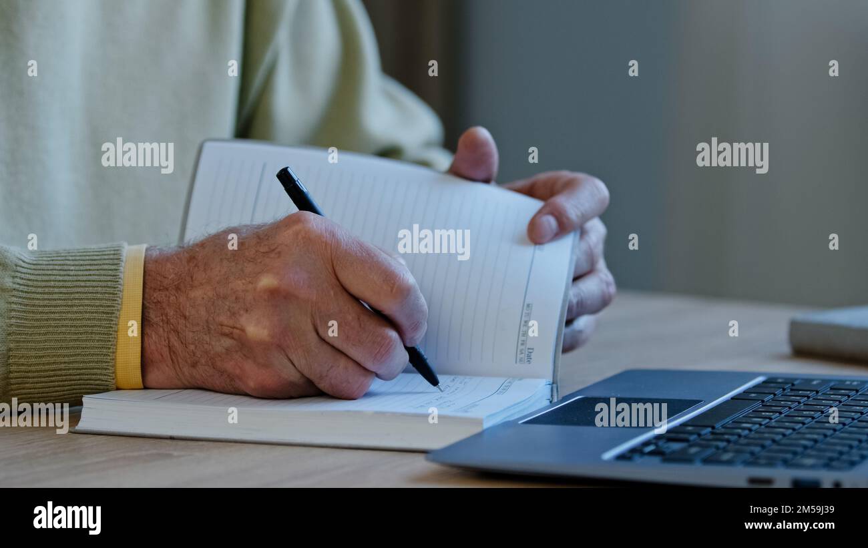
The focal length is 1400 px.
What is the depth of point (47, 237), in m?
0.865
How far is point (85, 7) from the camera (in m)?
0.889
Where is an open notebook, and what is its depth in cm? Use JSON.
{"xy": [456, 290], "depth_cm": 67.8}
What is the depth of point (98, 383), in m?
0.629
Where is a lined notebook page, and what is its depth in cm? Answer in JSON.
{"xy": [375, 400], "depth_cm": 60.2}
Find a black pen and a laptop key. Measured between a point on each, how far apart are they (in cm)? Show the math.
Black pen: pixel (312, 207), depth ≈ 65.9 cm
Laptop key: pixel (720, 414), depth ≈ 58.5 cm
Gap across the image ≈ 19.9 cm
Depth gap = 65.9 − 58.5 = 7.4 cm
Total distance = √(gap across the image² + depth gap²) = √(19.9² + 7.4²) = 21.2 cm
